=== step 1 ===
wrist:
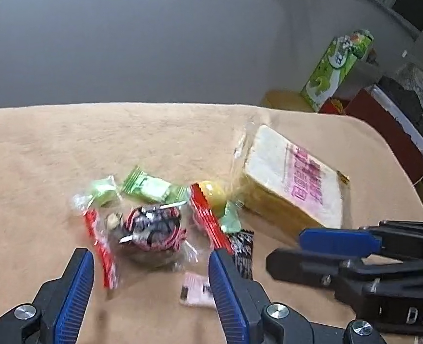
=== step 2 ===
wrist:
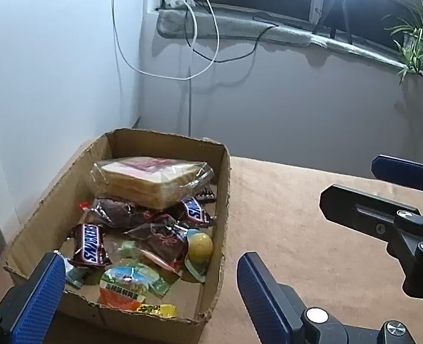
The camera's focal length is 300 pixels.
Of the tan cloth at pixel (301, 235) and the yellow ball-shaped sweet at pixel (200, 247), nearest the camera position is the yellow ball-shaped sweet.
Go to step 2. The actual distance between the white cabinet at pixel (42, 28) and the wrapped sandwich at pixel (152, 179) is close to 22.6 centimetres.
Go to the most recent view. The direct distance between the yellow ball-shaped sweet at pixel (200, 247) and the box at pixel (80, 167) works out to 16.6 centimetres.
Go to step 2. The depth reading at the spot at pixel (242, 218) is 36.2 centimetres.
